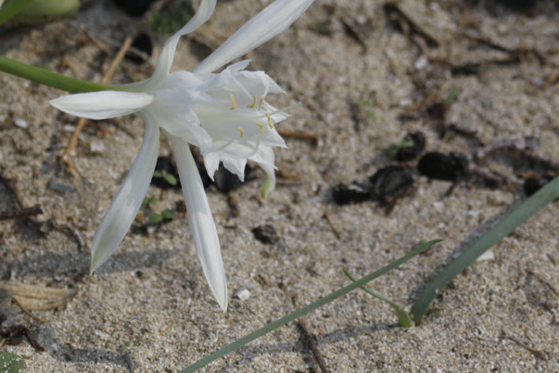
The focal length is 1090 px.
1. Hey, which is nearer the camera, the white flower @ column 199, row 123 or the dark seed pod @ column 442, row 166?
the white flower
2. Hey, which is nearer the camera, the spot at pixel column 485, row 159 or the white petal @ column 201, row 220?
the white petal @ column 201, row 220
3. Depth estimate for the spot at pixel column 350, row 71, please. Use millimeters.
362 mm
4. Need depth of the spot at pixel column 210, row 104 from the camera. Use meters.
0.255 m
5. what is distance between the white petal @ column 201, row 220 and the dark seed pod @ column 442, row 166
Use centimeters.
9.9 cm
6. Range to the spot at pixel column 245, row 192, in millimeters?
322 mm
